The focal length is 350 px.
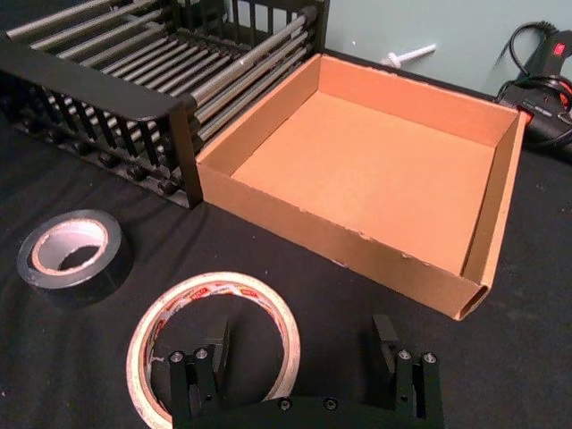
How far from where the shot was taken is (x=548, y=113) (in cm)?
30.5

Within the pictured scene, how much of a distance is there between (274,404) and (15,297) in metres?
0.19

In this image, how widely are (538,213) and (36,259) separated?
353 mm

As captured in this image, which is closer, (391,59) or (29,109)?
(29,109)

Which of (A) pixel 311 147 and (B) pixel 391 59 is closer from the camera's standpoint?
(A) pixel 311 147

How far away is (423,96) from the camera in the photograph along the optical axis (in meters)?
0.33

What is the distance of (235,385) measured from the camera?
0.18m

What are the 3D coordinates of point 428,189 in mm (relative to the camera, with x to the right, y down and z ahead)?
(115, -24, 287)

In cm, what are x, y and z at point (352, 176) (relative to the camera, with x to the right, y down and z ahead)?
(5.4, -3.6, 29.5)

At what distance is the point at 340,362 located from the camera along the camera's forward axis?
0.639ft

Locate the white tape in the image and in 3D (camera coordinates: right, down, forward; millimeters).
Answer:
(219,284), at (-43, 40, 218)

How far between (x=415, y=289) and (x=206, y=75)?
0.31m

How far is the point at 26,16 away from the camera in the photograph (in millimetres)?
517

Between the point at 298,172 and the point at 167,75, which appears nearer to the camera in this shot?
the point at 298,172

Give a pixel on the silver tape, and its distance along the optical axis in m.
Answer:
(103,280), 0.206 m

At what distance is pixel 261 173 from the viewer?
0.29 meters

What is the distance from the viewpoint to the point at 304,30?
0.34m

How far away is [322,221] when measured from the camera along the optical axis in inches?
8.46

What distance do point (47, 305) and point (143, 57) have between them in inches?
12.18
